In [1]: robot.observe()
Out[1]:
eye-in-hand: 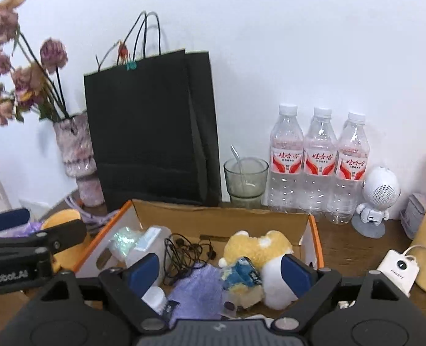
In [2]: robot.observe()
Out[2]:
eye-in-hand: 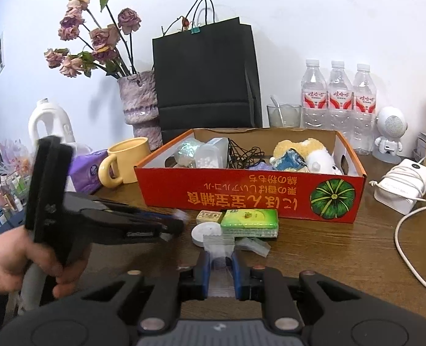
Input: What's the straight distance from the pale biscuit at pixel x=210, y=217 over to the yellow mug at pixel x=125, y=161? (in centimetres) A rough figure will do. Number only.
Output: 25
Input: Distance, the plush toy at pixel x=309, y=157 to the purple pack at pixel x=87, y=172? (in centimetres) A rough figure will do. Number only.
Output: 44
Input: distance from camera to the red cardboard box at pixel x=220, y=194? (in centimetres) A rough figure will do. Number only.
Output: 31
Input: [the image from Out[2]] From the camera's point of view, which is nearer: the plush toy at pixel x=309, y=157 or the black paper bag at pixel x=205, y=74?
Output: plush toy
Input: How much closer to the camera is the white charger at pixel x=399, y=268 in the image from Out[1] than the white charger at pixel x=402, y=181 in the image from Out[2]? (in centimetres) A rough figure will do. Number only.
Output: 4
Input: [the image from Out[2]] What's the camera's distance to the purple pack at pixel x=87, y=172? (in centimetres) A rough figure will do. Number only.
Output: 43
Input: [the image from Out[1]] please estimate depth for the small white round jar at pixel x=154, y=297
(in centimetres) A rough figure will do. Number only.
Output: 27
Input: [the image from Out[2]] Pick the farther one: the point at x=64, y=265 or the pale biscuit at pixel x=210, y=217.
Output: pale biscuit at pixel x=210, y=217
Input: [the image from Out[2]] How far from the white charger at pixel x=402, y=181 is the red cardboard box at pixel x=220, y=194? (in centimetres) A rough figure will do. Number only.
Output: 30
